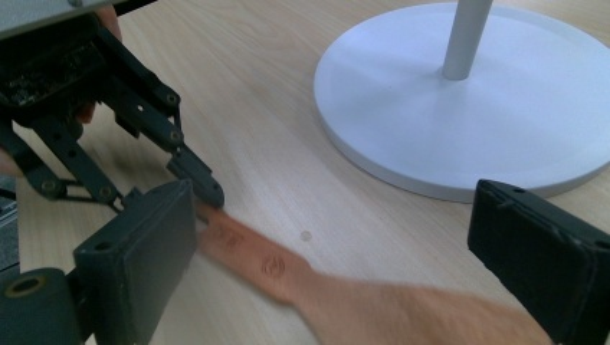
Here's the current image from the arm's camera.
depth check: the surface at (374, 293) vs the surface at (577, 43), which is farther
Use a full sentence.

When the surface at (374, 293) and the surface at (577, 43) are compared by camera distance, the farther is the surface at (577, 43).

For this image, is the camera closer to the surface at (242, 66) or not, when compared with the surface at (356, 200)? Yes or no?

No.

How far is the surface at (374, 293) from the surface at (356, 200)? Use a full sentence.

The actual distance between the surface at (374, 293) and the surface at (356, 200) is close to 5.5 centimeters.

Of the surface at (167, 141) and the surface at (85, 209), which sits deeper in the scene? Use a full sentence.

Between the surface at (85, 209) and the surface at (167, 141), the one that lies farther from the camera is the surface at (85, 209).

Distance of the surface at (461, 51) from the lens? Use a full sentence.

Measured from the camera, the surface at (461, 51) is 20.6 centimeters away.

